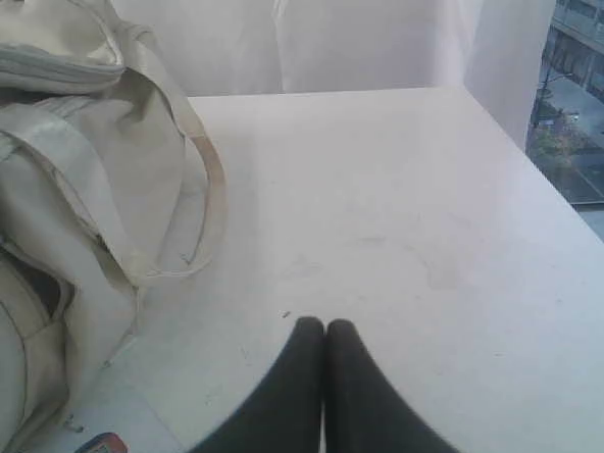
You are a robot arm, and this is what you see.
[request] How far off is the bag @ column 71, row 184 from the fingertips in each gripper direction?
[reply] left: 125 mm, up: 1 mm and forward: 145 mm
